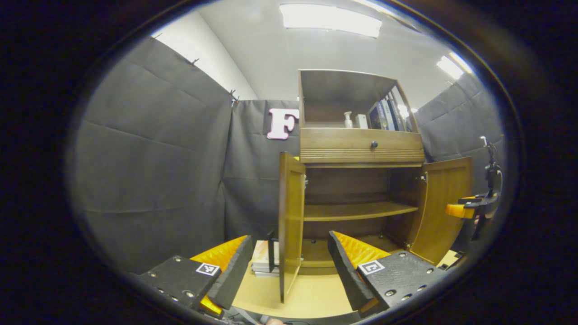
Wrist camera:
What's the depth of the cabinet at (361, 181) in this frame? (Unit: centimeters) 83.1 centimeters
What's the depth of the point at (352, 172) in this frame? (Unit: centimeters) 84.1 centimeters
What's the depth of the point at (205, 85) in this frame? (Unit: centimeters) 83.6 centimeters
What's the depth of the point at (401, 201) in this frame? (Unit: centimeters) 63.5 centimeters
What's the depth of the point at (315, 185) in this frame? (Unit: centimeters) 85.0 centimeters
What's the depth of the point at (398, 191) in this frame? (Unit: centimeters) 68.1 centimeters
